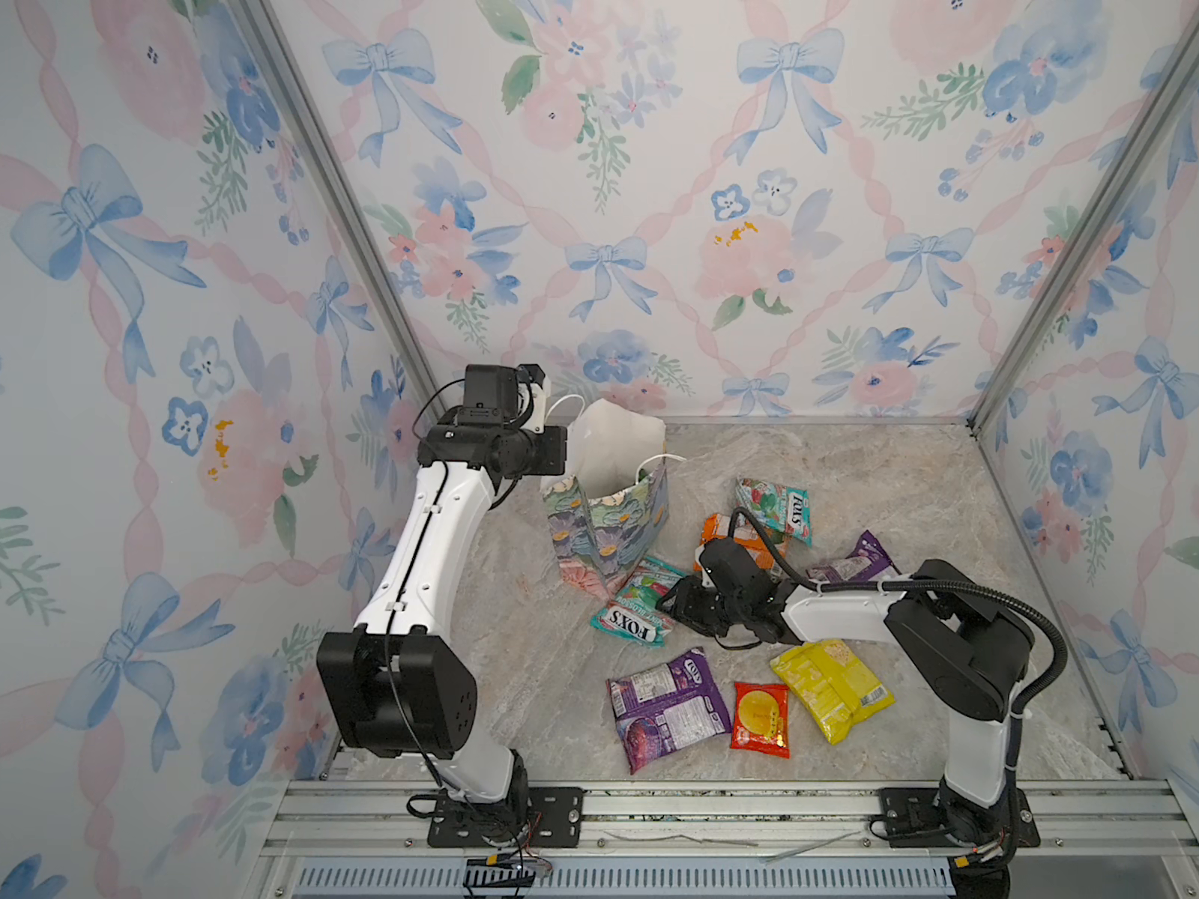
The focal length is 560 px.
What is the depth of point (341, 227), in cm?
89.2
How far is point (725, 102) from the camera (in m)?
0.811
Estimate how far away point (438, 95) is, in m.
0.793
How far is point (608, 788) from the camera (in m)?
0.785
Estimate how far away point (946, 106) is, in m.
0.810
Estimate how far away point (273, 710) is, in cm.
74.2
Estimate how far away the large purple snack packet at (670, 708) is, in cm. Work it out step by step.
Real size ≈ 16.4 cm
Edges: (619, 725), (722, 691)
Size in the image = √((722 − 619)² + (725 − 691)²) = 108 px
Distance from the camera = focal length × real size / size in the image = 560 × 16.4 / 108 = 85.0 cm
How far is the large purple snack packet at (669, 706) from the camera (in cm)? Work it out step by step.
Real size ≈ 12.2 cm
Edges: (655, 665), (683, 748)
Size in the image = √((683 − 655)² + (748 − 665)²) = 88 px
Distance from the camera = focal length × real size / size in the image = 560 × 12.2 / 88 = 77.6 cm
